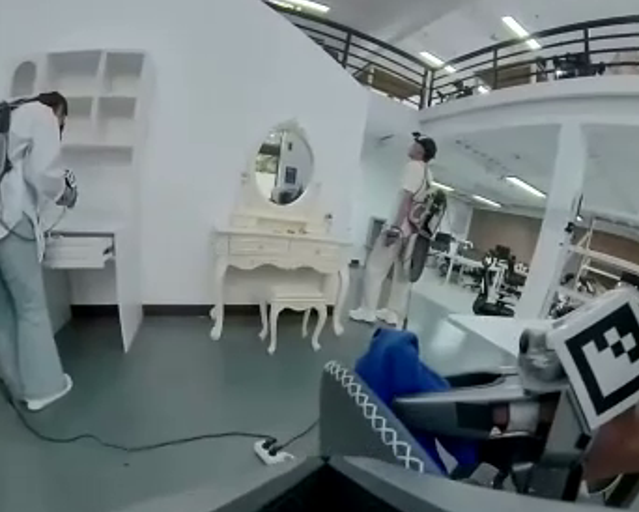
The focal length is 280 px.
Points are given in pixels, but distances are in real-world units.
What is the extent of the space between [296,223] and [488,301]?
293.2 cm

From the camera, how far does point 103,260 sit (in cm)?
122.0

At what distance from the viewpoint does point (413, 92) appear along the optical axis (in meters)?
4.365

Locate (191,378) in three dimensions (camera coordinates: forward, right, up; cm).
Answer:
(133.6, -69.6, -62.6)

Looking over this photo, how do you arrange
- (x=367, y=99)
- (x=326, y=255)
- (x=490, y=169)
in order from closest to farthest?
1. (x=326, y=255)
2. (x=367, y=99)
3. (x=490, y=169)

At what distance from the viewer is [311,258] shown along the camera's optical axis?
1.977 meters

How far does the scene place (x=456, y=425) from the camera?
0.152 meters

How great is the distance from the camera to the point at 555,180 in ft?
7.567

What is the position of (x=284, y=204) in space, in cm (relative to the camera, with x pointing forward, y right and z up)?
(226.0, -27.0, 40.7)

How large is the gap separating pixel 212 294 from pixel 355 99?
198.8 cm

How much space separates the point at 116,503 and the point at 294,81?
266.3 cm

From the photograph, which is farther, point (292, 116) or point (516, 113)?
point (516, 113)

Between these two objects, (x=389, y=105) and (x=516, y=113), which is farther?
(x=389, y=105)

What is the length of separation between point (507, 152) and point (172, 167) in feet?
15.160

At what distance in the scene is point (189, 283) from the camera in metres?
2.099

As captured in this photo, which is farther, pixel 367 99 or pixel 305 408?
pixel 367 99

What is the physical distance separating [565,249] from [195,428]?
3.214 m

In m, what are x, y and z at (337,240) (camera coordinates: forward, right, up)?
(2.007, 0.123, 0.114)

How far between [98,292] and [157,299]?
46.6cm

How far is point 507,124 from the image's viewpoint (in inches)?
111.41

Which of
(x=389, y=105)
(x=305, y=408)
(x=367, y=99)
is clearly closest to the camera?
(x=305, y=408)

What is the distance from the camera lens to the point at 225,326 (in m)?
2.033

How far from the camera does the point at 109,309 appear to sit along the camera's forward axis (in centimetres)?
188.3
